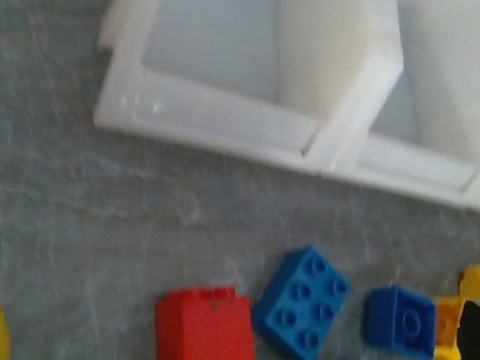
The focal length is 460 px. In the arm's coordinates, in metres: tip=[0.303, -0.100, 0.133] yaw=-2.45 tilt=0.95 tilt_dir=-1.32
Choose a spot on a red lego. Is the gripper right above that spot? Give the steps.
Red lego: pixel (204, 331)
Where the gripper would land: (84, 330)
Error right in the picture ≈ 0.040 m
Error up in the picture ≈ -0.001 m
Picture right, in the arm's axes = (cos(yaw), sin(yaw)) = (cos(-2.45), sin(-2.45)) = (-0.770, -0.638)
Picture up, in the arm's axes = (-sin(yaw), cos(yaw)) = (0.638, -0.770)
Move = error right × picture right + error up × picture up = 0.040 × (-0.770, -0.638) + (-0.001) × (0.638, -0.770) = (-0.031, -0.025) m
New position = tip + move = (0.303, -0.100) + (-0.031, -0.025) = (0.272, -0.125) m
Distance to move = √((-0.031)² + (-0.025)²) = 0.040 m
Lined up (within 0.02 m)? 0.040 ≥ 0.02, so no
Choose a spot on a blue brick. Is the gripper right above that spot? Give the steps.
Blue brick: pixel (301, 301)
Where the gripper would land: (84, 330)
Error right in the picture ≈ 0.098 m
Error up in the picture ≈ 0.013 m
Picture right, in the arm's axes = (cos(yaw), sin(yaw)) = (cos(-2.45), sin(-2.45)) = (-0.770, -0.638)
Picture up, in the arm's axes = (-sin(yaw), cos(yaw)) = (0.638, -0.770)
Move = error right × picture right + error up × picture up = 0.098 × (-0.770, -0.638) + 0.013 × (0.638, -0.770) = (-0.067, -0.073) m
New position = tip + move = (0.303, -0.100) + (-0.067, -0.073) = (0.236, -0.173) m
Distance to move = √((-0.067)² + (-0.073)²) = 0.099 m
Lined up (within 0.02 m)? 0.099 ≥ 0.02, so no
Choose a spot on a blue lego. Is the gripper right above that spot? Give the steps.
Blue lego: pixel (400, 317)
Where the gripper would land: (84, 330)
Error right in the picture ≈ 0.163 m
Error up in the picture ≈ 0.006 m
Picture right, in the arm's axes = (cos(yaw), sin(yaw)) = (cos(-2.45), sin(-2.45)) = (-0.770, -0.638)
Picture up, in the arm's axes = (-sin(yaw), cos(yaw)) = (0.638, -0.770)
Move = error right × picture right + error up × picture up = 0.163 × (-0.770, -0.638) + 0.006 × (0.638, -0.770) = (-0.122, -0.109) m
New position = tip + move = (0.303, -0.100) + (-0.122, -0.109) = (0.181, -0.209) m
Distance to move = √((-0.122)² + (-0.109)²) = 0.164 m
Lined up (within 0.02 m)? 0.164 ≥ 0.02, so no
